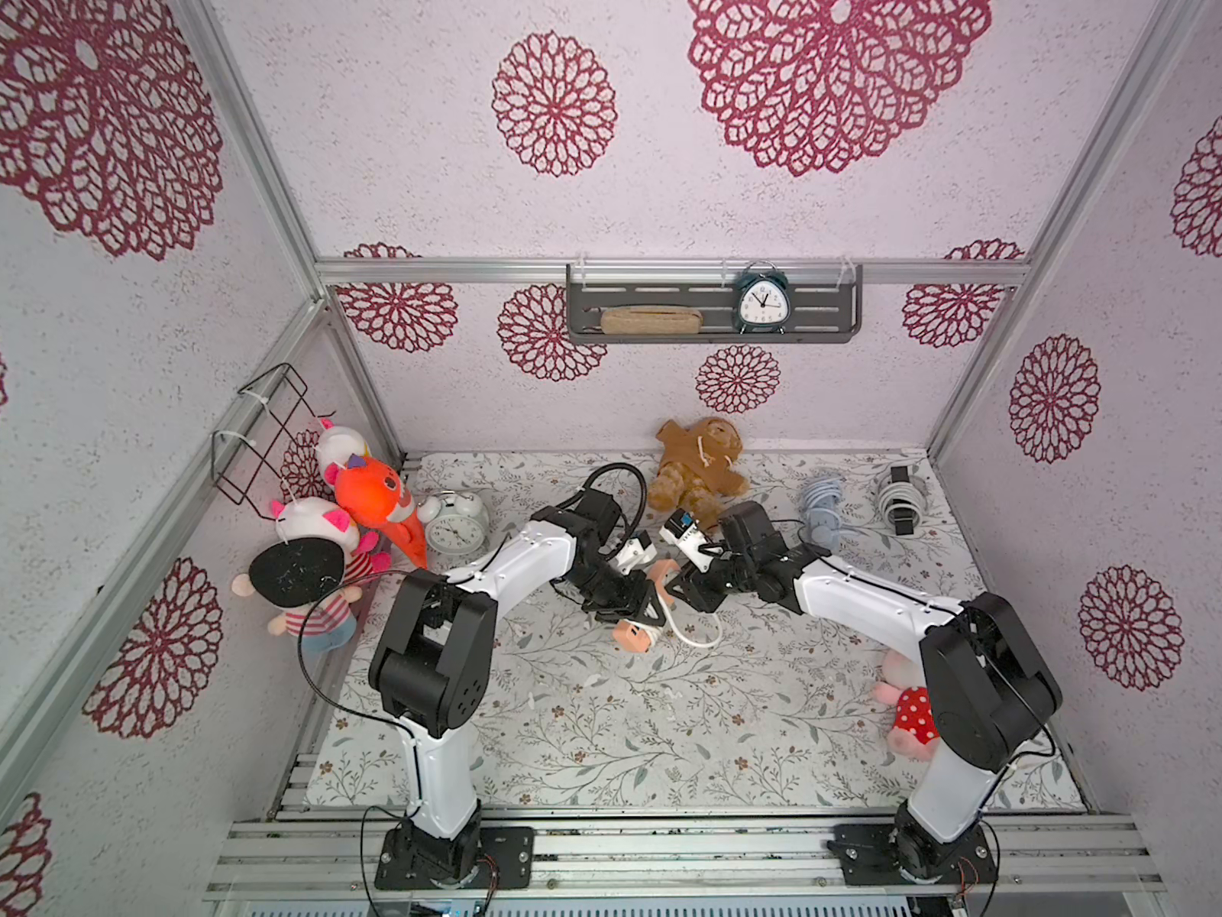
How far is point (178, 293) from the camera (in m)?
0.690
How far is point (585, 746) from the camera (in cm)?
85.2
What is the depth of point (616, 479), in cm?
120.1
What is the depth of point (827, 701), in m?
0.896
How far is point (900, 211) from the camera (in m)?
0.897
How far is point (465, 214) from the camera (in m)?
0.889
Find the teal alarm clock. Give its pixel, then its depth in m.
(761, 302), 0.915 m
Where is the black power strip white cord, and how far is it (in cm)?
(902, 501), 106.2 cm
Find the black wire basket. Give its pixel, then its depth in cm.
(252, 458), 76.9 cm
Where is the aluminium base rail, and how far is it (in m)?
(320, 857), 0.772 m
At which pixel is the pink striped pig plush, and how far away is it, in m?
(329, 520), 0.855 m
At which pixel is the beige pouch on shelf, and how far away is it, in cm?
(615, 320), 90.2 cm
